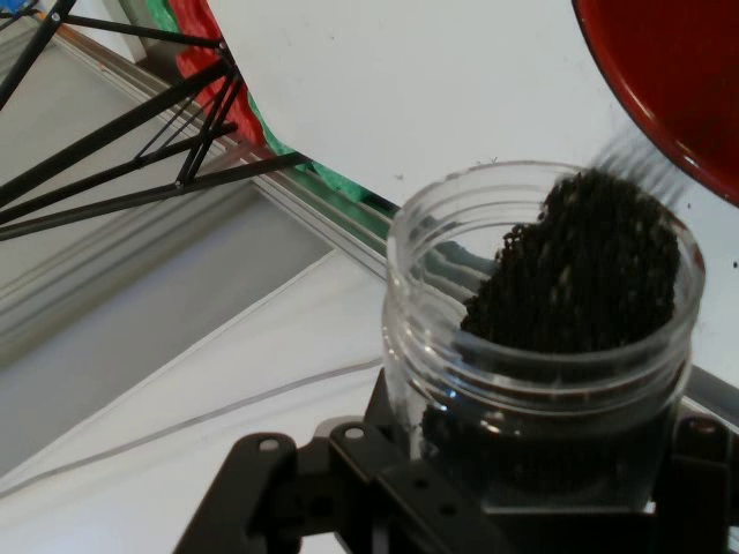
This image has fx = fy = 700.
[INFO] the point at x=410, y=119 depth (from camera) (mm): 520
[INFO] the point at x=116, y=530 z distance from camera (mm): 742
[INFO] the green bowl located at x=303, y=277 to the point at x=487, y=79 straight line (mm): Can't see any green bowl.
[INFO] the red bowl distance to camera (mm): 236
